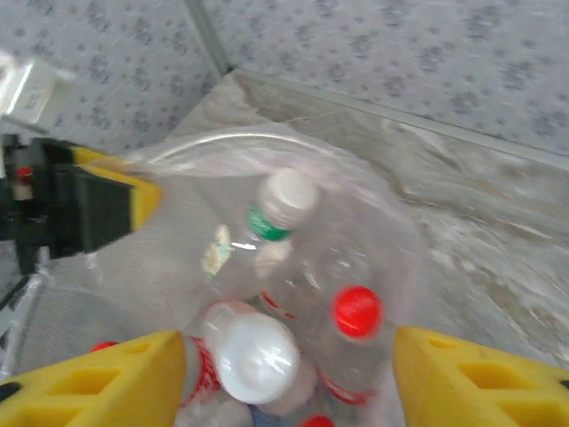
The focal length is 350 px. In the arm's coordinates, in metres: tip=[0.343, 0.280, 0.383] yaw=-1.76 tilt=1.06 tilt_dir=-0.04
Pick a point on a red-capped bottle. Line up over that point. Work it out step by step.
Red-capped bottle: at (357, 311)
Going straight down, the gripper lands at: (370, 422)
Error right in the picture: about 0.014 m (measured in the arm's xy plane; from this camera angle, the point appears left of the landing spot)
Error up in the picture: about 0.045 m
Picture right, in the arm's axes = (cos(yaw), sin(yaw)) = (cos(-1.76), sin(-1.76)) = (-0.188, -0.982)
Picture up, in the arm's axes = (-sin(yaw), cos(yaw)) = (0.982, -0.188)
Move = error right * picture right + error up * picture up = 0.014 * (-0.188, -0.982) + 0.045 * (0.982, -0.188) = (0.042, -0.022) m
Target = tip + move = (0.343, 0.280) + (0.042, -0.022) = (0.385, 0.258) m
Distance to move = sqrt(0.042^2 + (-0.022)^2) = 0.047 m
Lined up before moving (within 0.02 m)? 0.047 >= 0.02, so no
